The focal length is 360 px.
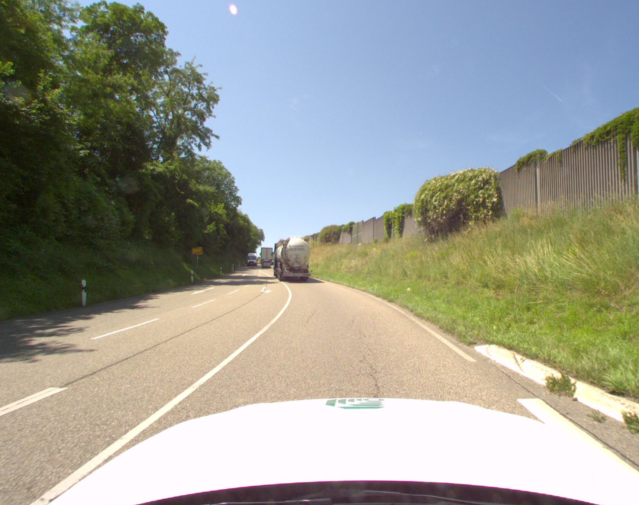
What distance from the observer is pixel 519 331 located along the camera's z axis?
19.6ft

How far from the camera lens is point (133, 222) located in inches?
1198

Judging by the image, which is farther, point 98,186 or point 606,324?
point 98,186

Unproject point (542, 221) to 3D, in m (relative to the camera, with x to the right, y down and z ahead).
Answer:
(8.48, -1.14, 12.98)

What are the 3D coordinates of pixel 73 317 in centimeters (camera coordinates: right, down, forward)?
(-716, 190, 1126)

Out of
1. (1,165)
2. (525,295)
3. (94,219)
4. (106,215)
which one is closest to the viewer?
(525,295)

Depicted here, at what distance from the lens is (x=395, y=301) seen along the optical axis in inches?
539

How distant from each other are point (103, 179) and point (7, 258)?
15.8 m

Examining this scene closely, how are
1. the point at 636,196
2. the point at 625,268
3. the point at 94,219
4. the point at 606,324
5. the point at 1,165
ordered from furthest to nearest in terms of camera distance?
the point at 94,219 > the point at 1,165 > the point at 636,196 > the point at 625,268 > the point at 606,324

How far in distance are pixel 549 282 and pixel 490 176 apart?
12.8 meters

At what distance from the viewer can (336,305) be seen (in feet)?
42.5

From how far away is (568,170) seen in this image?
1443cm

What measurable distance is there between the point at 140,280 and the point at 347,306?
15.3 m

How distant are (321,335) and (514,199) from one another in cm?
1538

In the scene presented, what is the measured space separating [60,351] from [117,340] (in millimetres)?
1014

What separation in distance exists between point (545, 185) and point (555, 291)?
9.59 m

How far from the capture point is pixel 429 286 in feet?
52.2

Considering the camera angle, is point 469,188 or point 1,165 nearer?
point 1,165

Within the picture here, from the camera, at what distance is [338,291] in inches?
789

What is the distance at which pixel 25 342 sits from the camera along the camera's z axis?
25.0 feet

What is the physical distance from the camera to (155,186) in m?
32.3

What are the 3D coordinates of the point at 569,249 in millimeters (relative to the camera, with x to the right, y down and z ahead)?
(6712, -77, 9075)

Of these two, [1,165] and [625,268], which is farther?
[1,165]
